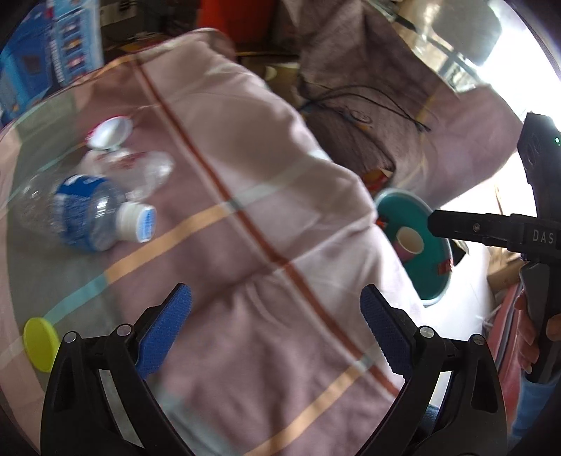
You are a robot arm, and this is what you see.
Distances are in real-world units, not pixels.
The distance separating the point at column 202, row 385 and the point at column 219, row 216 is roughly 15 cm.
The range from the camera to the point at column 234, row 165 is 22 cm.
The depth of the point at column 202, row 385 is 13 cm.
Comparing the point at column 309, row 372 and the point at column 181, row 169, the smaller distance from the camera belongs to the point at column 309, row 372.
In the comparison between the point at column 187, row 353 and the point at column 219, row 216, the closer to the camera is the point at column 187, row 353.
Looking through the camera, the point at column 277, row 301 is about 17 cm away.
